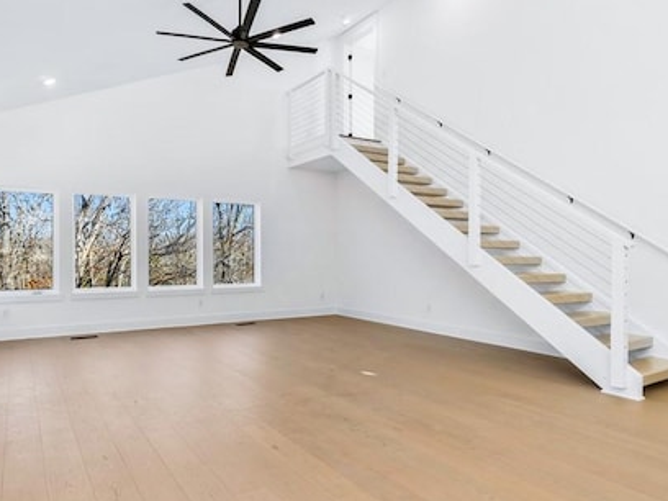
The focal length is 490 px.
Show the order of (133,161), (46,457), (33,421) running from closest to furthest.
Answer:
(46,457)
(33,421)
(133,161)

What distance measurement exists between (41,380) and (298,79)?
6.57m

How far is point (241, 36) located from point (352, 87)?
432 centimetres

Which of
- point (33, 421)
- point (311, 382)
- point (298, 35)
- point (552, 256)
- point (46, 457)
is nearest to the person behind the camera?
point (46, 457)

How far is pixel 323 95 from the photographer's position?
8146 mm

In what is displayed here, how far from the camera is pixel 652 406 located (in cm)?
390

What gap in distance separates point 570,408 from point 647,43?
348 centimetres

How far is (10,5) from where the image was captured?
3375mm

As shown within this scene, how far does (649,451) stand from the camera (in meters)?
3.01

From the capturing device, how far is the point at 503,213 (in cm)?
606

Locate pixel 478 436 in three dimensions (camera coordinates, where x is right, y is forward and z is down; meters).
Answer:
(0.90, 3.17, 1.17)

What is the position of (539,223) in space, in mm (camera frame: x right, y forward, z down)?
(2260, 5687, -299)

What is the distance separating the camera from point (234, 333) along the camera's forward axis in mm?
6866

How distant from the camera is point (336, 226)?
9.15 meters

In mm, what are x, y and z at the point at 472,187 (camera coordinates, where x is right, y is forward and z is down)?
(1378, 5116, -638)

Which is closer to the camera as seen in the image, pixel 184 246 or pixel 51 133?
pixel 51 133

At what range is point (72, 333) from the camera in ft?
21.2

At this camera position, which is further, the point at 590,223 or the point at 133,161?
the point at 133,161

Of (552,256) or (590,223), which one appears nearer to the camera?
(590,223)

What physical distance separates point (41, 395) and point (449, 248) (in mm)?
4201

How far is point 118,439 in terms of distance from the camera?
2939mm

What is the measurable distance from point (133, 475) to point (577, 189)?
4.96 meters

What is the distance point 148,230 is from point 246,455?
5.13 meters
